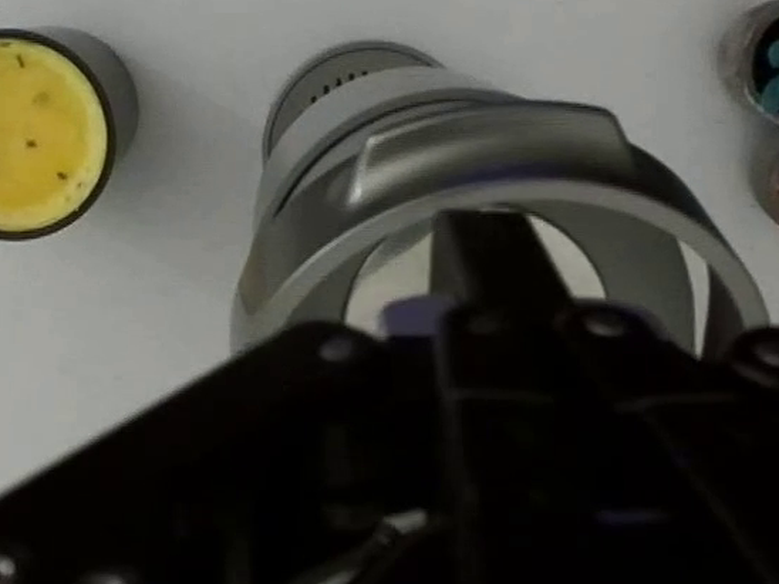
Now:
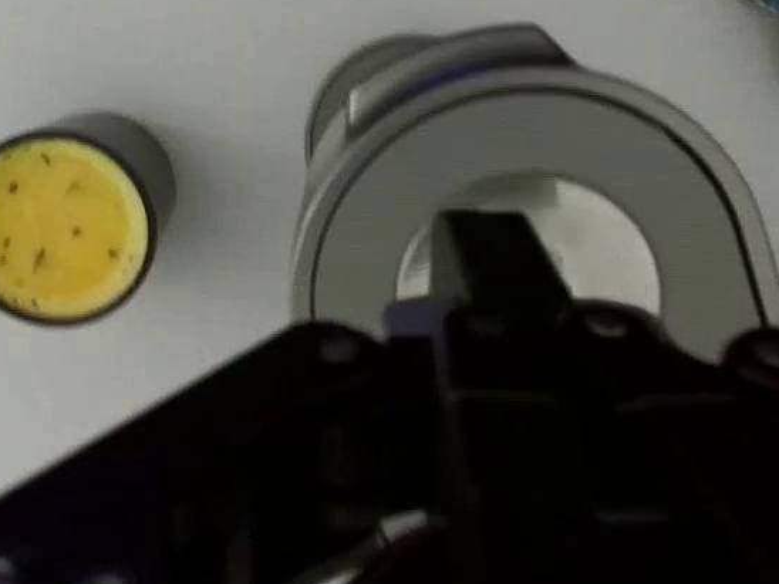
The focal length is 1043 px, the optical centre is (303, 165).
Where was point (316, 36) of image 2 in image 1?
[315, 15]
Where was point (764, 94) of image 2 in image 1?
[726, 188]
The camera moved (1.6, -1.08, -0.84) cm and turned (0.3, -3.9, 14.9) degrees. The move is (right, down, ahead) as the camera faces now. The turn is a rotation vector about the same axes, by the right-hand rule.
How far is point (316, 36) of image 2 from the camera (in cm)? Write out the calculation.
Match in image 1: (315, 15)
Lens distortion: small
Without the rotation = (315, 15) rotated by (-0.3, 3.9, -14.9) degrees = (347, 13)
Parallax in x = 347 − 316 = 31 px
Pixels from centre = 347 − 303 = 44 px
Depth = (focal length × move right − pixels from centre × move ahead) / parallax = (1043 × 1.6 − 44 × (-0.84)) / 31 = (1668.8 − (-36.96)) / 31 = 1705.76 / 31 = 55.0 cm
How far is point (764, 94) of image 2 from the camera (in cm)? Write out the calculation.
Match in image 1: (726, 188)
Lens distortion: small
Without the rotation = (726, 188) rotated by (-0.3, 3.9, -14.9) degrees = (802, 72)
Parallax in x = 802 − 764 = 38 px
Pixels from centre = 802 − 303 = 499 px
Depth = (focal length × move right − pixels from centre × move ahead) / parallax = (1043 × 1.6 − 499 × (-0.84)) / 38 = (1668.8 − (-419.16)) / 38 = 2087.96 / 38 = 54.9 cm
